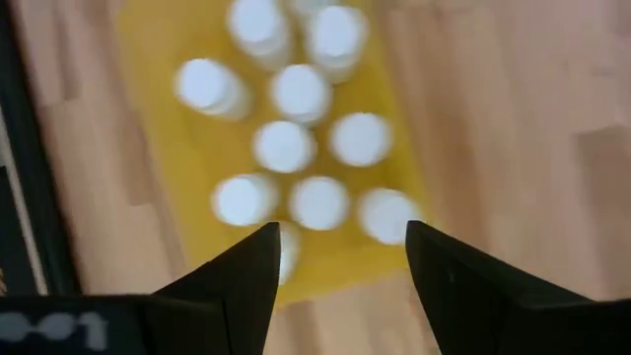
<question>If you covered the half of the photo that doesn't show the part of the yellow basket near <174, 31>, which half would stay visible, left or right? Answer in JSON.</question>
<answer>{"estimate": "left"}</answer>
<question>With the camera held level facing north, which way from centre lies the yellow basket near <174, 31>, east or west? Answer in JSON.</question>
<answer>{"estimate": "west"}</answer>
